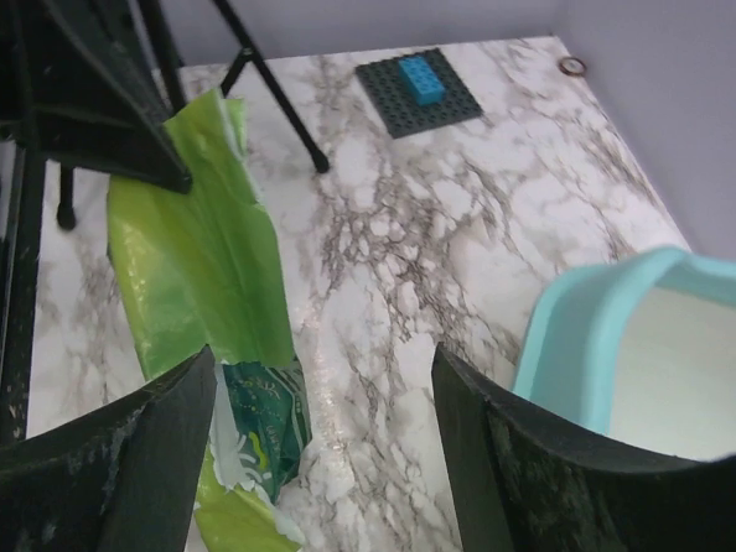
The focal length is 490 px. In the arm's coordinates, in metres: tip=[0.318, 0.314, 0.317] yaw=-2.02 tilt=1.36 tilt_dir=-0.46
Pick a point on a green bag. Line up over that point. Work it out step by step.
Green bag: pixel (195, 256)
Going straight down, the gripper lands at: (309, 488)
Error right in the image ≈ -0.061 m
Error up in the image ≈ 0.077 m
Image right, in the arm's axes = (cos(yaw), sin(yaw)) = (cos(-2.02), sin(-2.02)) = (-0.434, -0.901)
Image up, in the arm's axes = (-sin(yaw), cos(yaw)) = (0.901, -0.434)
Move = error right · image right + error up · image up = -0.061 · (-0.434, -0.901) + 0.077 · (0.901, -0.434) = (0.096, 0.022) m
Goal = tip + move = (0.318, 0.314) + (0.096, 0.022) = (0.414, 0.336) m
Distance to move = √(0.096² + 0.022²) = 0.098 m
Lined up before the move (within 0.02 m)? 0.098 ≥ 0.02, so no
